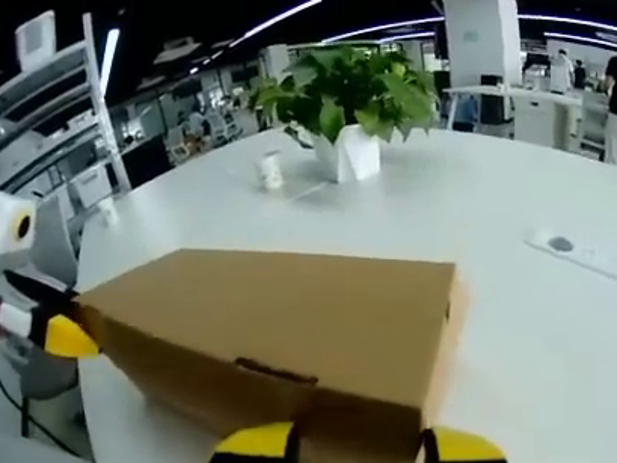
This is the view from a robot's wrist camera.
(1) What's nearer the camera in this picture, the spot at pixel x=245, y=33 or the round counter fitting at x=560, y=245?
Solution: The round counter fitting at x=560, y=245, it seems.
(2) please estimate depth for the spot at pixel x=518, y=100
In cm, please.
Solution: 236.0 centimeters or so.
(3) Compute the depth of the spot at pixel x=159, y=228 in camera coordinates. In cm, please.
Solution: Estimated at 74.6 centimeters.
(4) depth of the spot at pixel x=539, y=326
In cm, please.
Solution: Looks like 24.1 centimeters.
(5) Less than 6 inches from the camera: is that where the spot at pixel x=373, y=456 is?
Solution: yes
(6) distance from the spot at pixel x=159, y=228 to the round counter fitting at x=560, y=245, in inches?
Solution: The distance is about 32.7 inches.
